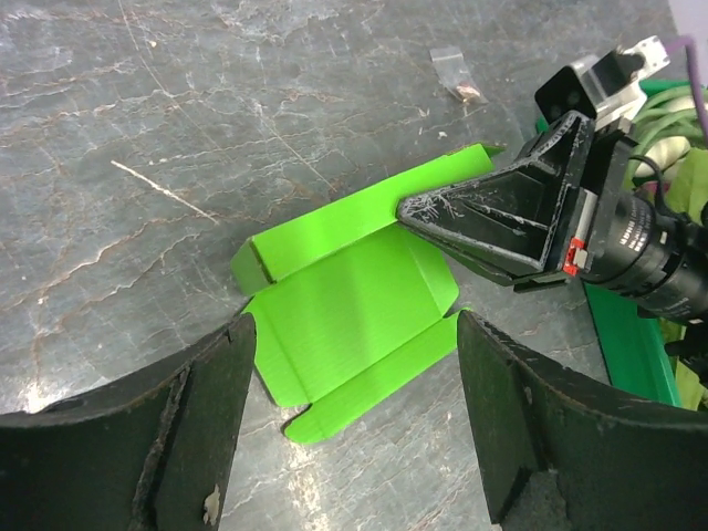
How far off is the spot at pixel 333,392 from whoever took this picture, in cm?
about 28.7 cm

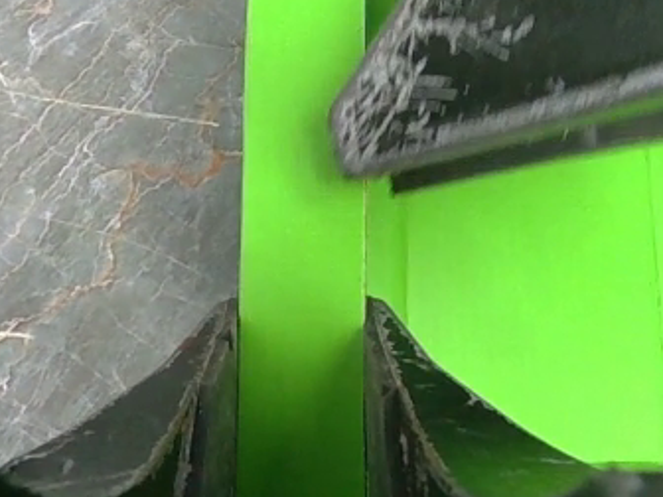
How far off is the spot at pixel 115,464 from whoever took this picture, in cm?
about 7.5 cm

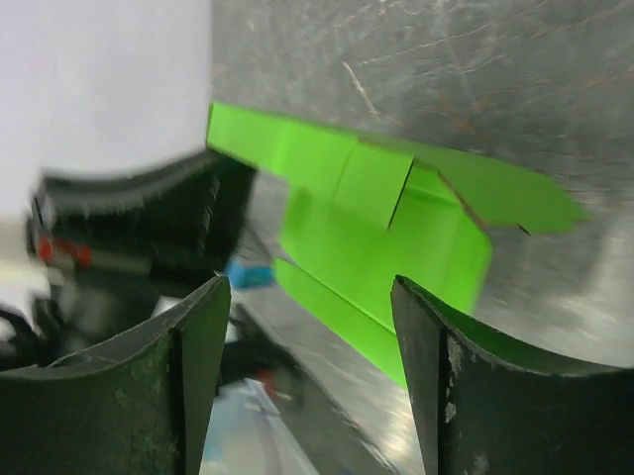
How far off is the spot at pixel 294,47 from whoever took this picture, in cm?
about 39.3 cm

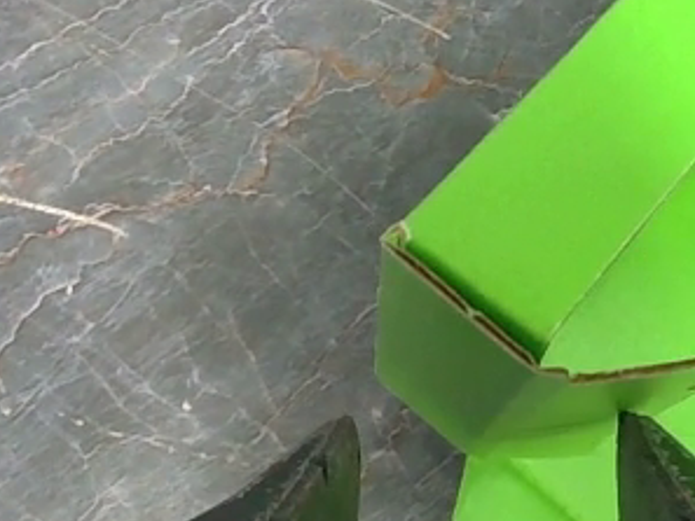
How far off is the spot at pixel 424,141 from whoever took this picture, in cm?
about 22.1 cm

